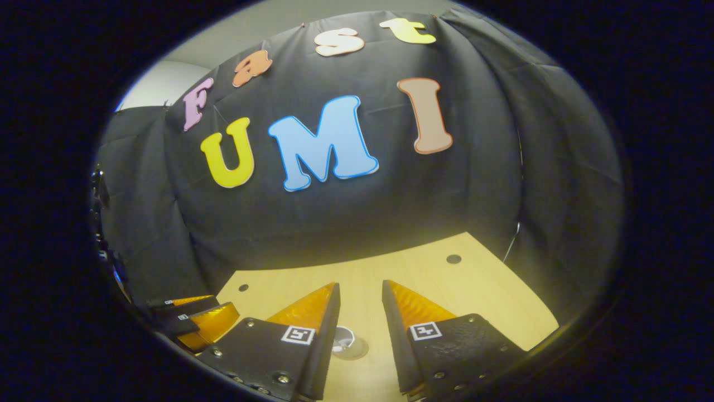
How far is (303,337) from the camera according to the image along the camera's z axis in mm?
64

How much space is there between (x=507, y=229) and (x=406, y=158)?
0.621m

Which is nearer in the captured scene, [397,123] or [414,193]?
[397,123]

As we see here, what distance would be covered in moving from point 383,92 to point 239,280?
3.451 feet

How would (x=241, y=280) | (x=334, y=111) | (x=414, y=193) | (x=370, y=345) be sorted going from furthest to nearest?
(x=241, y=280) → (x=414, y=193) → (x=334, y=111) → (x=370, y=345)

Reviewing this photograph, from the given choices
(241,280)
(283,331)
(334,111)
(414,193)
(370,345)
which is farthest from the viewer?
(241,280)

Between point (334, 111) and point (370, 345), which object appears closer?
point (370, 345)

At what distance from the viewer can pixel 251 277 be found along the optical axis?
0.728 metres

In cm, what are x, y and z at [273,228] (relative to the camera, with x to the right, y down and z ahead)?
(-31.3, 4.6, 68.5)

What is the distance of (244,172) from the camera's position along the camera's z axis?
59.9 centimetres

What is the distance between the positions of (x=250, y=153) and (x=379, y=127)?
0.470 m

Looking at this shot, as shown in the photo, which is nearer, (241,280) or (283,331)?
(283,331)

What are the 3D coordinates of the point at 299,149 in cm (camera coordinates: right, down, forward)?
(-17.3, -25.6, 55.2)

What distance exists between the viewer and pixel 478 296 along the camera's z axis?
33.3cm

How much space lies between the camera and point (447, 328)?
0.208ft

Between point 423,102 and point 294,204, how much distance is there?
607 mm

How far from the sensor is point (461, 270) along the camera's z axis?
45.3cm

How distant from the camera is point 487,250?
48.4 centimetres

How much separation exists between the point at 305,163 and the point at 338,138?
14.1cm

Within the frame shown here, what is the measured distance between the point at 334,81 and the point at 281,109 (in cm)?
21.1

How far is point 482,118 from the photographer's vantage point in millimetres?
453

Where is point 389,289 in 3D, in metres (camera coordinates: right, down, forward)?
(0.028, 0.061, 0.129)

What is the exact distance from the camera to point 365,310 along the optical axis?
42.2 cm
